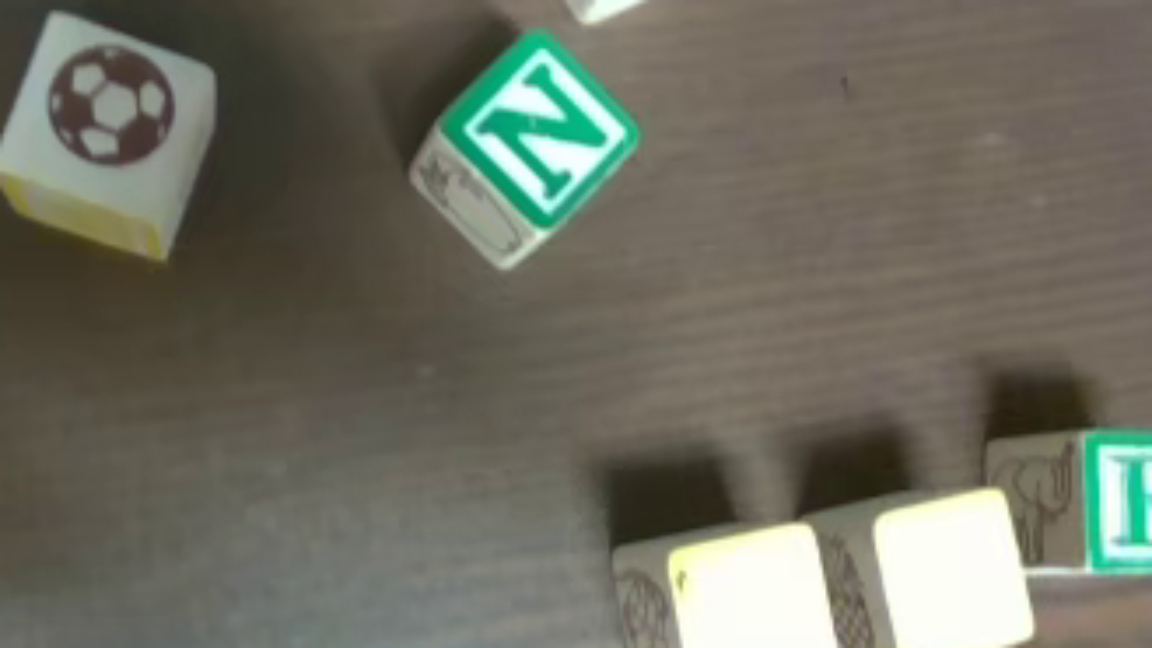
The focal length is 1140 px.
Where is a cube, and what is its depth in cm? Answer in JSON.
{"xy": [106, 134], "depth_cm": 19.4}
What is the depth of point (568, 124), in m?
0.209
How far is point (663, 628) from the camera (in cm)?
21.2
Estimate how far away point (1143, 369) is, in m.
0.261
